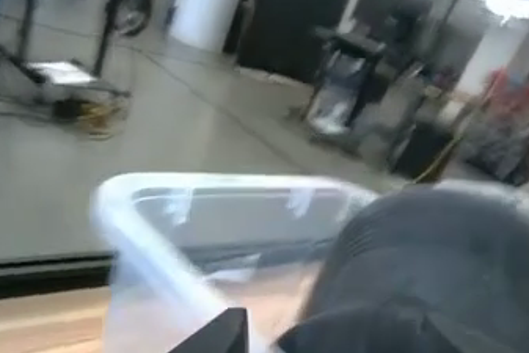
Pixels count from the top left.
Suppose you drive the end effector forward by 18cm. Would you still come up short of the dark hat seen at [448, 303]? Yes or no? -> no
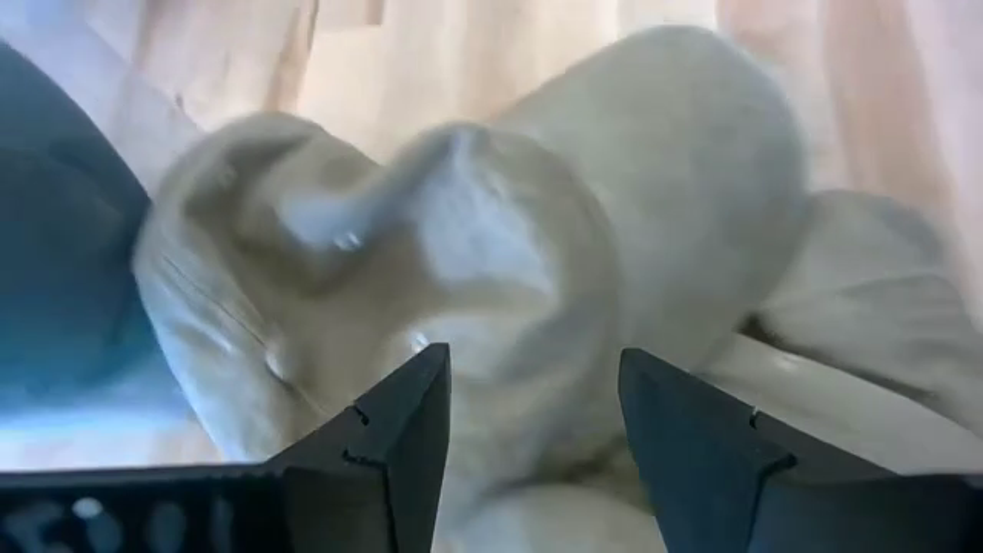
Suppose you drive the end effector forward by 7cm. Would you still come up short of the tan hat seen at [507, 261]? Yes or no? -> no
